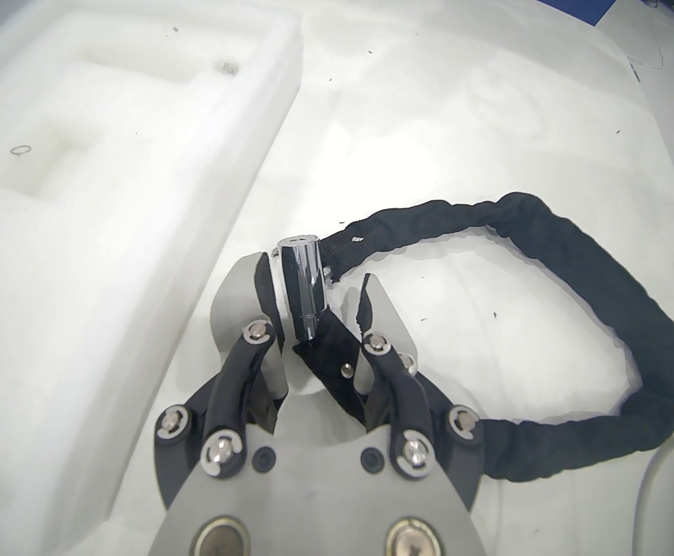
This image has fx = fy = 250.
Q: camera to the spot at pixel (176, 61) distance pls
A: It's roughly 0.141 metres from the lens.
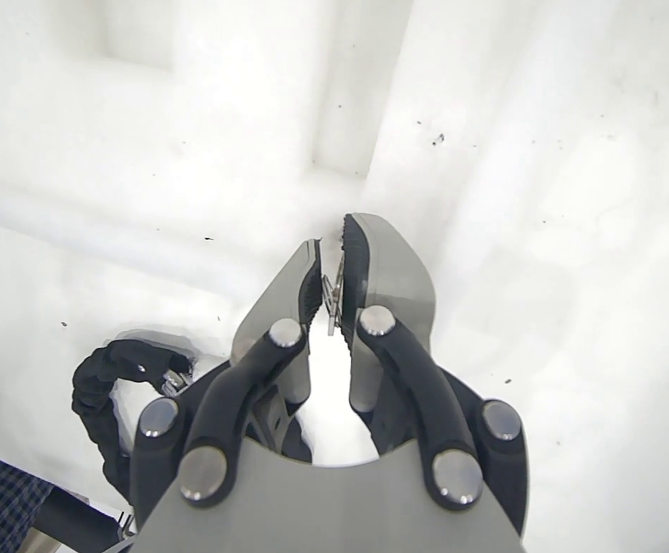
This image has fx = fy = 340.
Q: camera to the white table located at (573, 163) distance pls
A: It's roughly 0.129 metres from the lens.
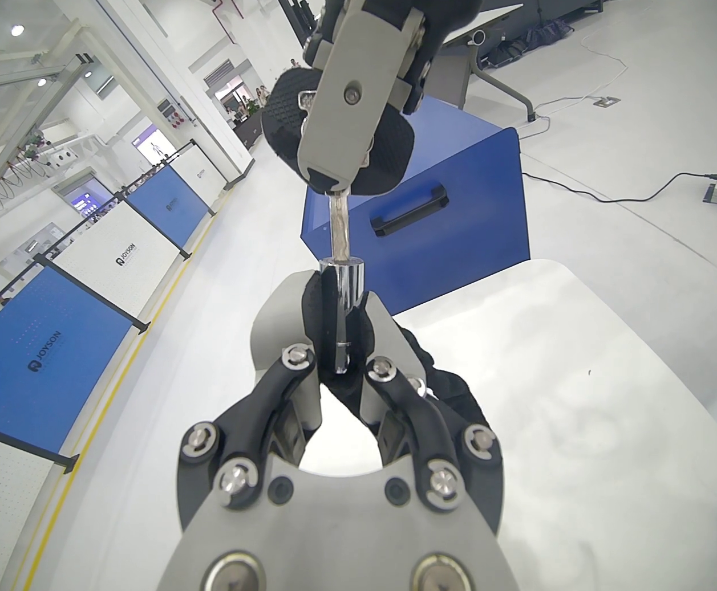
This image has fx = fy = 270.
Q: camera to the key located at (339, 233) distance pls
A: It's roughly 0.116 metres from the lens.
